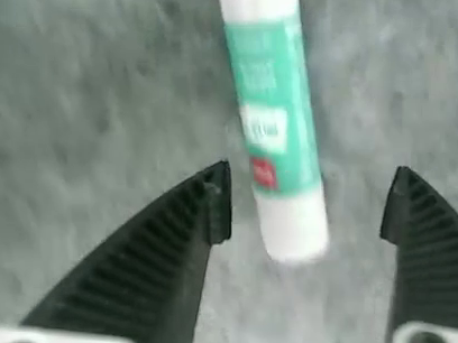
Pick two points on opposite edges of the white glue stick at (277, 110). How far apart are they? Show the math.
Physical size ≈ 1.9 cm
Edges: (240, 117), (310, 104)
Apparent size = √((310 − 240)² + (117 − 104)²) = 71 px
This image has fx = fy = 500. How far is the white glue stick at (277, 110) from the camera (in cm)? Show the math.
Depth = focal length × physical size ÷ apparent size = 500 × 1.9 ÷ 71 = 13.4 cm
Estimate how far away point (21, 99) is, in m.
0.144
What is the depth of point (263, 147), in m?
0.137
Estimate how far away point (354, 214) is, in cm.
16.3
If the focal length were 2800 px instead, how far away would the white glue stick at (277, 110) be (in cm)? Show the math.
Depth = focal length × physical size ÷ apparent size = 2800 × 1.9 ÷ 71 = 74.9 cm
